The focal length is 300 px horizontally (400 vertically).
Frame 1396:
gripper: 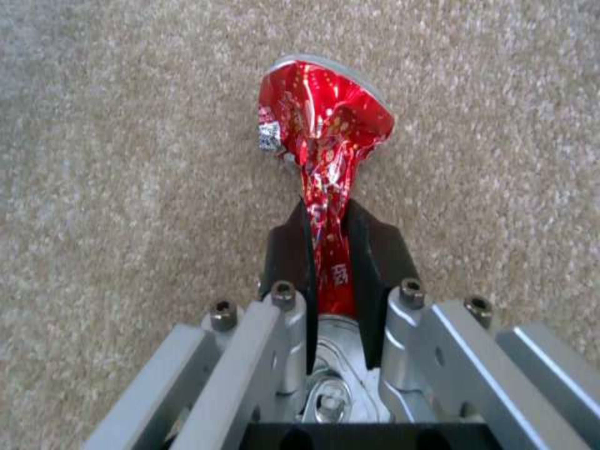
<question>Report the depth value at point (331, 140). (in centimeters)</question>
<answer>It's roughly 12.0 cm from the lens.</answer>
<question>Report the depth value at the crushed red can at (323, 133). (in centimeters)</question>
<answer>11.8 cm.</answer>
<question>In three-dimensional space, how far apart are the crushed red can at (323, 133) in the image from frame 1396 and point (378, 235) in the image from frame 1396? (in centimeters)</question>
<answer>~3.6 cm</answer>
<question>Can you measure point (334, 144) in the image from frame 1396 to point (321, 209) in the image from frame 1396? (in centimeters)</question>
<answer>Around 2.0 cm.</answer>
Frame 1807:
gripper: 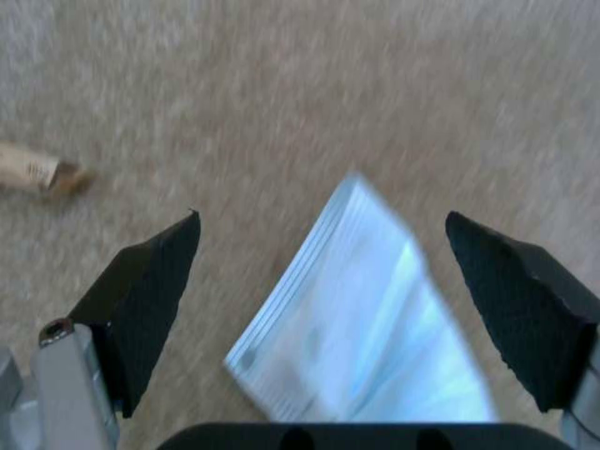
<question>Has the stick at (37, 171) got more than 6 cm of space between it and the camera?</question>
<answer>Yes</answer>
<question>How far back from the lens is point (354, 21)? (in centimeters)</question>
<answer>19.6 cm or so.</answer>
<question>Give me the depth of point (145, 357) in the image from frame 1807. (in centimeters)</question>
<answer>Approximately 8.5 cm.</answer>
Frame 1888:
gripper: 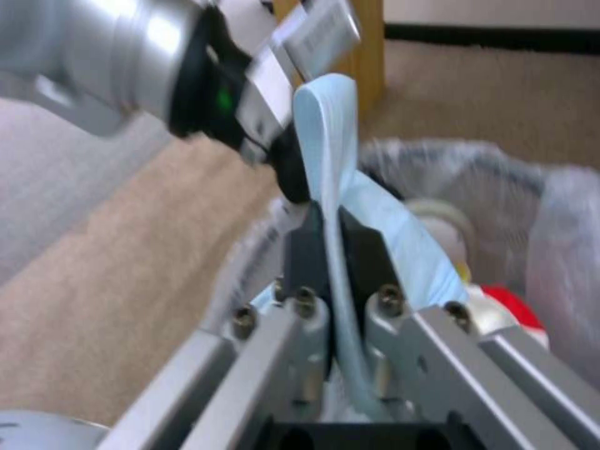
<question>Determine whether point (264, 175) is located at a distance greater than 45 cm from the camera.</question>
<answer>Yes</answer>
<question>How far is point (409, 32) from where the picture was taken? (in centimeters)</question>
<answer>107.1 cm, roughly.</answer>
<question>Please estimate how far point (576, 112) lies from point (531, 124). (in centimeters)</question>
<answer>The distance is about 9.4 cm.</answer>
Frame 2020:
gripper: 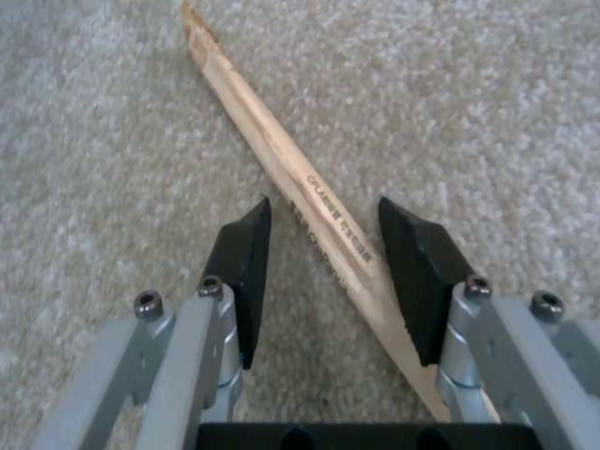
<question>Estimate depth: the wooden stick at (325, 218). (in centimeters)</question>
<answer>The wooden stick at (325, 218) sits about 13.4 cm away.</answer>
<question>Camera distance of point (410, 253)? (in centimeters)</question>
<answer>Maybe 10.3 cm.</answer>
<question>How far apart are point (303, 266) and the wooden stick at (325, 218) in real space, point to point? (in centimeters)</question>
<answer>It comes to 2.0 cm.</answer>
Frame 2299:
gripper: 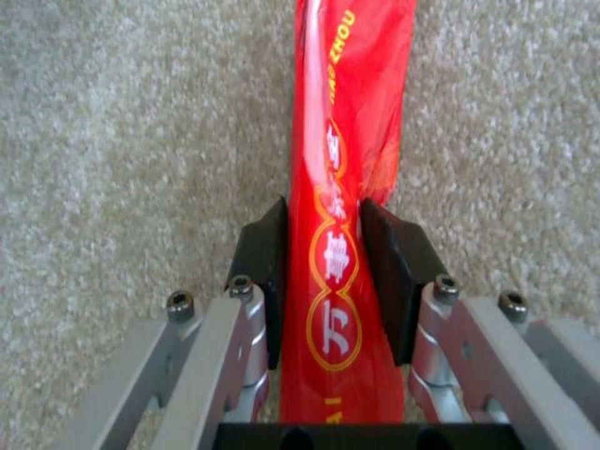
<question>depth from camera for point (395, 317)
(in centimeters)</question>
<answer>Maybe 9.5 cm.</answer>
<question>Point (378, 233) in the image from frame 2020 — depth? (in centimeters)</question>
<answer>Around 13.9 cm.</answer>
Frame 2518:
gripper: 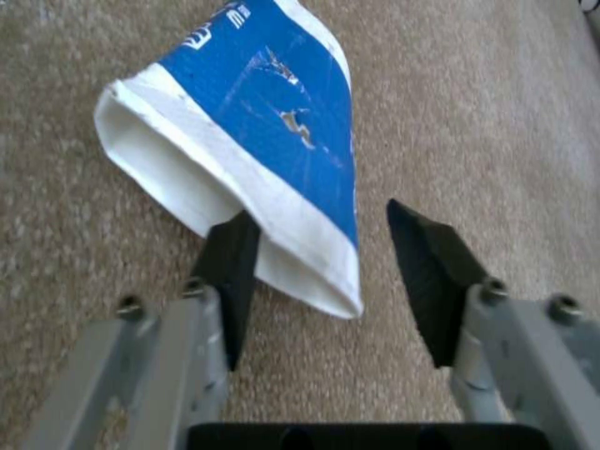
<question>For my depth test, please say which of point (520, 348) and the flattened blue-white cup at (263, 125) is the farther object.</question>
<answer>The flattened blue-white cup at (263, 125) is farther.</answer>
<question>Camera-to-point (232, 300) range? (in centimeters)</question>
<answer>That's 8.4 cm.</answer>
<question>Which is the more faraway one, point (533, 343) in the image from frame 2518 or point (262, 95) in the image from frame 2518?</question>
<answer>Point (262, 95) in the image from frame 2518 is farther.</answer>
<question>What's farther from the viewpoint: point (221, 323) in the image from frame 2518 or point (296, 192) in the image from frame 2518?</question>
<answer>I'd go with point (296, 192) in the image from frame 2518.</answer>
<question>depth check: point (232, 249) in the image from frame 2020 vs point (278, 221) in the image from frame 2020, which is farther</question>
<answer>Point (278, 221) in the image from frame 2020 is further away.</answer>
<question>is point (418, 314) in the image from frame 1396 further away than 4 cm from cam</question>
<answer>Yes</answer>
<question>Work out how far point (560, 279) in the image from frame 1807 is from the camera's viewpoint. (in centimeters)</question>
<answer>8.0 cm from the camera.</answer>
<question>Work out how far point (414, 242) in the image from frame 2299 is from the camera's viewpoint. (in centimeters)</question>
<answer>I'd estimate 9.8 cm.</answer>
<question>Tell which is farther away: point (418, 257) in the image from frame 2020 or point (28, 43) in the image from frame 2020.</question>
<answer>That would be point (28, 43) in the image from frame 2020.</answer>
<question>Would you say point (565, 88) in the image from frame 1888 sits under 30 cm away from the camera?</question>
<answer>No</answer>
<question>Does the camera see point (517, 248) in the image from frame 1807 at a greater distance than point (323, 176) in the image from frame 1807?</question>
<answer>No</answer>
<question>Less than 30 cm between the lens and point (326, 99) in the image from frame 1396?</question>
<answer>Yes</answer>
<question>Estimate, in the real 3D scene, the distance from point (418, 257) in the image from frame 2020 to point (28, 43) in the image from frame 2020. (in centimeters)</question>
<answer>roughly 25.3 cm</answer>
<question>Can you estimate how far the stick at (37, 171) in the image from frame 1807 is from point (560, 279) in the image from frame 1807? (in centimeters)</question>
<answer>Around 20.8 cm.</answer>
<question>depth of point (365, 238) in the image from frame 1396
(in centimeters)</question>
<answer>Point (365, 238) in the image from frame 1396 sits about 10.8 cm away.</answer>
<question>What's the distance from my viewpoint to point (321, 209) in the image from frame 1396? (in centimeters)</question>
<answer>Close to 12.1 cm.</answer>
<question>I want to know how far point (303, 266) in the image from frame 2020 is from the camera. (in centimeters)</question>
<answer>Maybe 13.8 cm.</answer>
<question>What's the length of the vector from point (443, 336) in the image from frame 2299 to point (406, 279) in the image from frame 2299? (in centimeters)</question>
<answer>About 1.5 cm, straight-line.</answer>
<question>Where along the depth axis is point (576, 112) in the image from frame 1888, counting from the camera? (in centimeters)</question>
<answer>About 68.6 cm from the camera.</answer>
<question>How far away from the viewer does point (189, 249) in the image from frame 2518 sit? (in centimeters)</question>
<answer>12.3 cm from the camera.</answer>
